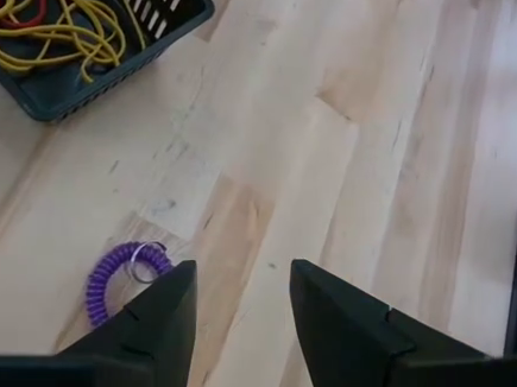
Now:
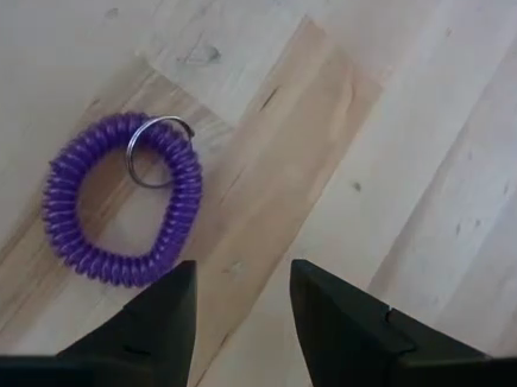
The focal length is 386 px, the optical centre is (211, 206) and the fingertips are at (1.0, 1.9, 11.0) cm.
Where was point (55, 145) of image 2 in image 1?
[89, 266]
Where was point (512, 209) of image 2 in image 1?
[384, 263]
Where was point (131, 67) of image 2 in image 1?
[127, 217]
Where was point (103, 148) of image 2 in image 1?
[117, 263]
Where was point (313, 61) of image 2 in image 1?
[229, 197]
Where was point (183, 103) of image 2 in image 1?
[158, 233]
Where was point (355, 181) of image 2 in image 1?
[271, 262]
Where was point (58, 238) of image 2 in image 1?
[95, 319]
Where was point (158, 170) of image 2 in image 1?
[150, 272]
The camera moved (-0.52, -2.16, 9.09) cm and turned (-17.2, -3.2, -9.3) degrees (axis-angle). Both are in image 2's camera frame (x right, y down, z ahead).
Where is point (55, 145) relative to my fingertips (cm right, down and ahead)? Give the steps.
Same point in image 1: (89, 266)
Lens distortion: small
Corrected for the turn = (89, 266) rotated by (17.2, 3.2, 9.3) degrees = (113, 131)
Parallax in x = 113 − 55 = 58 px
Pixels from centre = 113 − 211 = -98 px
Depth = (focal length × move right − pixels from centre × move ahead) / parallax = (386 × (-0.52) − (-98) × 9.09) / 58 = (-200.72 − (-890.82)) / 58 = 690.1 / 58 = 11.9 cm
Right of the camera = (x − centre x) × depth / focal length = (55 − 211) × 11.9 / 386 = -4.8 cm
Down from the camera = (y − centre y) × depth / focal length = (145 − 206) × 11.9 / 386 = -1.9 cm
Offset = (right, down, depth) − fingertips = (-4.8, -1.9, 11.9) − (1.0, 1.9, 11.0) = (-5.8, -3.8, 0.9) cm
Between the fingers? no
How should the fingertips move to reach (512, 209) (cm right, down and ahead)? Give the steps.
Same point in image 1: (384, 263)
Lens distortion: small
Corrected for the turn = (384, 263) rotated by (17.2, 3.2, 9.3) degrees = (406, 176)
Parallax in x = 406 − 512 = -106 px
Pixels from centre = 406 − 211 = 195 px
Depth = (focal length × move right − pixels from centre × move ahead) / parallax = (386 × (-0.52) − 195 × 9.09) / (-106) = (-200.72 − 1772.55) / (-106) = -1973.27 / (-106) = 18.6 cm
Right of the camera ≈ 14.7 cm
Down from the camera ≈ 0.2 cm
Offset = (right, down, depth) − fingertips = (14.7, 0.2, 18.6) − (1.0, 1.9, 11.0) = (13.7, -1.7, 7.6) cm
Between the fingers? no
